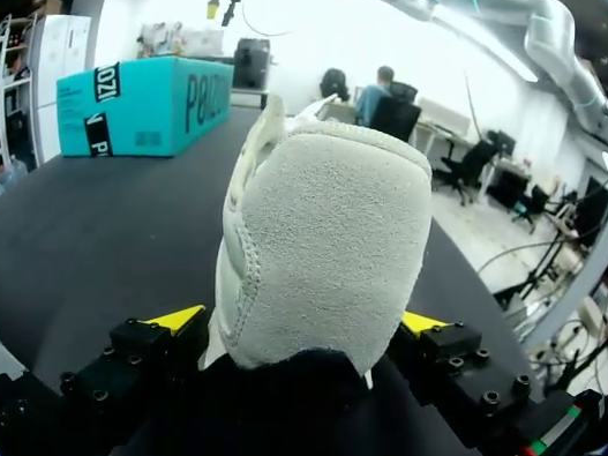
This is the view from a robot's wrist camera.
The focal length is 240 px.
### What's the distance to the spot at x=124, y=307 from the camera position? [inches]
4.7 inches

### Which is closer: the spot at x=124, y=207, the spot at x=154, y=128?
the spot at x=124, y=207

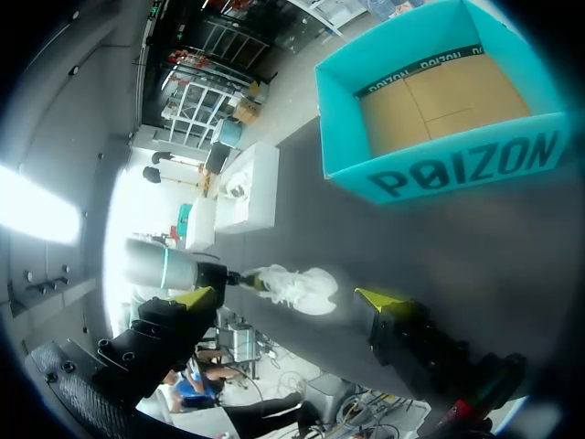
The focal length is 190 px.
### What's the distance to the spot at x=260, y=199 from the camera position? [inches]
24.1 inches

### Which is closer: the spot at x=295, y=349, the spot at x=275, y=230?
the spot at x=295, y=349

